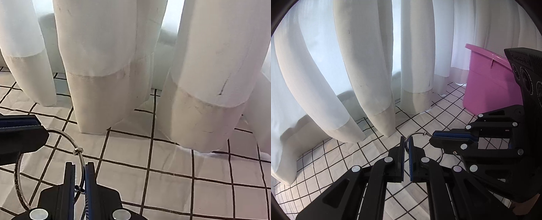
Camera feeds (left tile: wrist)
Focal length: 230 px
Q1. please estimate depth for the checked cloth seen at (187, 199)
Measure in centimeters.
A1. Approx. 19.8 centimeters.

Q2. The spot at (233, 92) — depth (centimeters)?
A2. Approx. 18.1 centimeters.

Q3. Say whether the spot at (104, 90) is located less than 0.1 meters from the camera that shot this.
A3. No.

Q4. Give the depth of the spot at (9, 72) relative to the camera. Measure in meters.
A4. Approx. 0.295 meters.

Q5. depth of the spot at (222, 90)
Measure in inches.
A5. Approx. 7.1 inches.

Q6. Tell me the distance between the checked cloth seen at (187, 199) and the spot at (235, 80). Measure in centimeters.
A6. Approx. 11.2 centimeters.

